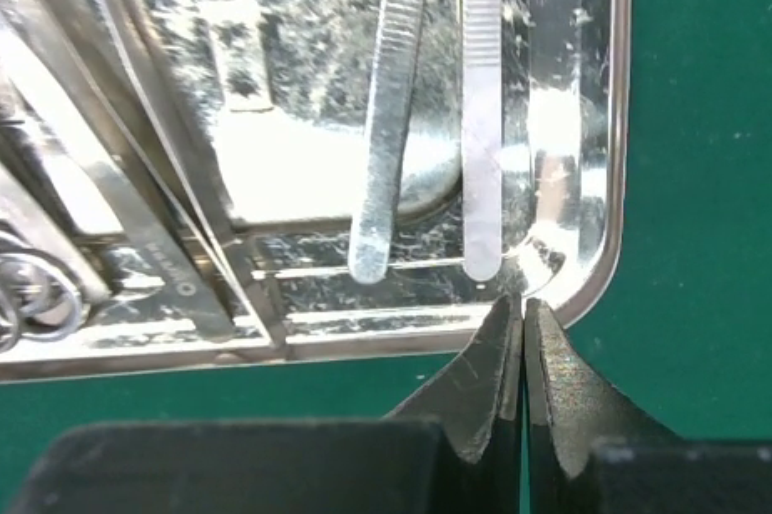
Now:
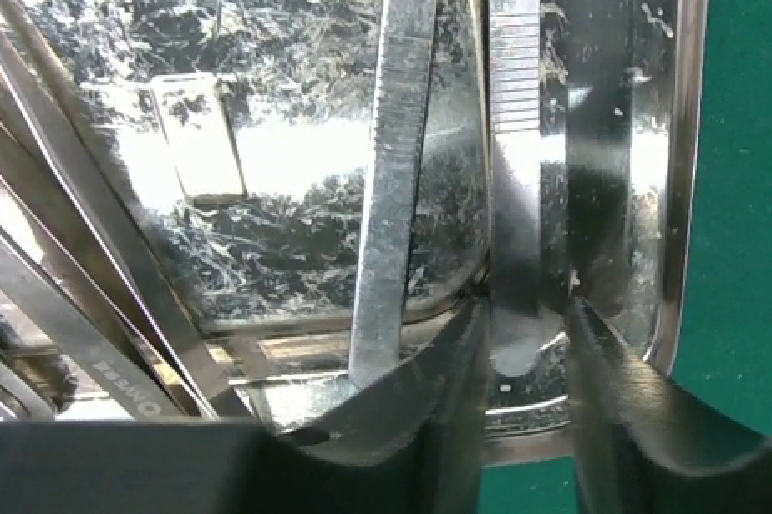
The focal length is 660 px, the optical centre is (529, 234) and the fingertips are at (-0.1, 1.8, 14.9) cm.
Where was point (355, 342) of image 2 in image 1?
[355, 238]
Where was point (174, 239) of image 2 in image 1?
[214, 143]
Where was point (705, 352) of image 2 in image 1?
[650, 261]
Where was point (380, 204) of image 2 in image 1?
[379, 116]
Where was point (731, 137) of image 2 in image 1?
[662, 70]
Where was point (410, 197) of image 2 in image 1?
[404, 112]
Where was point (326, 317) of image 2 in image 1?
[333, 218]
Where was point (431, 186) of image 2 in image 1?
[421, 104]
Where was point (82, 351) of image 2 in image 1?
[139, 231]
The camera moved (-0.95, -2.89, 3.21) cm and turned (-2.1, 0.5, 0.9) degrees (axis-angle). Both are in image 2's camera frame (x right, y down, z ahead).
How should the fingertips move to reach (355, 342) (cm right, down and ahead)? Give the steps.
Match in image 1: (355, 238)
Lens distortion: small
Corrected for the turn = (355, 238) rotated by (2.1, -0.5, -0.9) degrees = (349, 217)
Disparity in y = 217 - 342 = -125 px
Pixels from centre = 217 - 234 = -17 px
Depth = (focal length * move down - pixels from centre * move ahead) / disparity = (660 * (-2.89) - (-17) * 3.21) / (-125) = (-1907.4 - (-54.57)) / (-125) = -1852.83 / (-125) = 14.8 cm
Right of the camera = (x - centre x) * depth / focal length = (355 - 529) * 14.8 / 660 = -3.9 cm
Down from the camera = (y - centre y) * depth / focal length = (342 - 234) * 14.8 / 660 = 2.4 cm
Offset = (right, down, depth) - fingertips = (-3.9, 2.4, 14.8) - (-0.1, 1.8, 14.9) = (-3.8, 0.6, -0.1) cm
Between the fingers? maybe
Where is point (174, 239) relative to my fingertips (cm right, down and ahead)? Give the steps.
Match in image 1: (214, 143)
Lens distortion: small
Corrected for the turn = (214, 143) rotated by (2.1, -0.5, -0.9) degrees = (203, 123)
Disparity in y = 123 - 239 = -116 px
Pixels from centre = 123 - 234 = -111 px
Depth = (focal length * move down - pixels from centre * move ahead) / disparity = (660 * (-2.89) - (-111) * 3.21) / (-116) = (-1907.4 - (-356.31)) / (-116) = -1551.09 / (-116) = 13.4 cm
Right of the camera = (x - centre x) * depth / focal length = (174 - 529) * 13.4 / 660 = -7.2 cm
Down from the camera = (y - centre y) * depth / focal length = (239 - 234) * 13.4 / 660 = 0.1 cm
Offset = (right, down, depth) - fingertips = (-7.2, 0.1, 13.4) - (-0.1, 1.8, 14.9) = (-7.1, -1.7, -1.5) cm
Between the fingers? no
